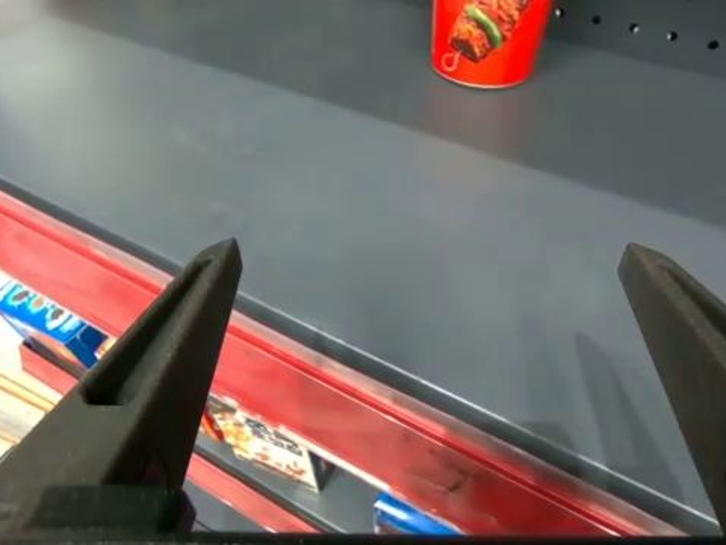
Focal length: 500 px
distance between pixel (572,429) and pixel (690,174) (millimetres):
151
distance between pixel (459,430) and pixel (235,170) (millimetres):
159
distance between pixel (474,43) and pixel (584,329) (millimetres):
175
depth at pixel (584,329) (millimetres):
178
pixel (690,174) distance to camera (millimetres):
226
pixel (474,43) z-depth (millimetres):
270
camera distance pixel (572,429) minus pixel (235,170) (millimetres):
-86
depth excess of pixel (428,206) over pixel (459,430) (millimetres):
64
